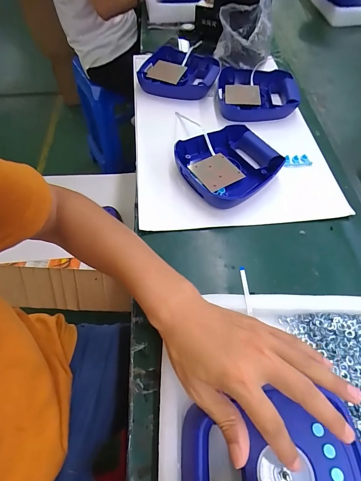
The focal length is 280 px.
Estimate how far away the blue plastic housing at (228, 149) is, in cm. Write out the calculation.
Opposite edges: (179, 140), (241, 202)
Actual size ~ 17.1 cm
Size in the image = sqrt((241 - 179)**2 + (202 - 140)**2) = 88 px
Distance from the camera = focal length * actual size / size in the image = 280 * 17.1 / 88 = 54.4 cm
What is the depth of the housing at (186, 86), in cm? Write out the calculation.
Opposite edges: (141, 65), (213, 84)
Actual size ~ 18.8 cm
Size in the image = sqrt((213 - 141)**2 + (84 - 65)**2) = 74 px
Distance from the camera = focal length * actual size / size in the image = 280 * 18.8 / 74 = 71.1 cm
